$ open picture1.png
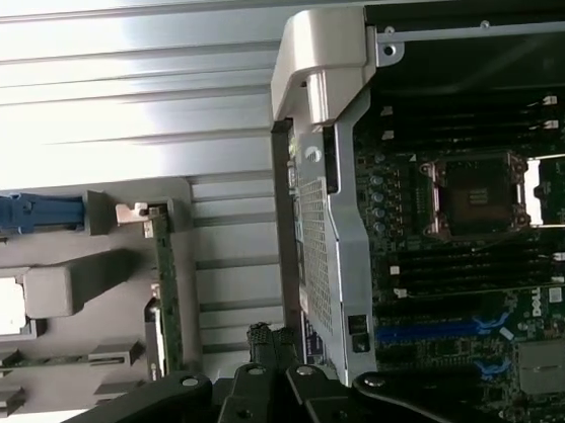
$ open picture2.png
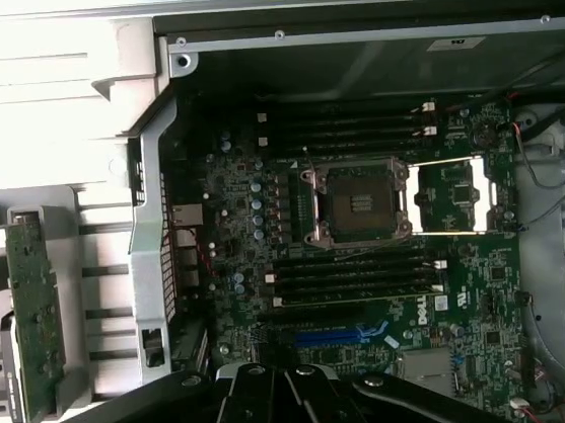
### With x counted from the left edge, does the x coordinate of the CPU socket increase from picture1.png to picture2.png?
no

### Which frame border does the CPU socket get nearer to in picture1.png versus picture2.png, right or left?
right

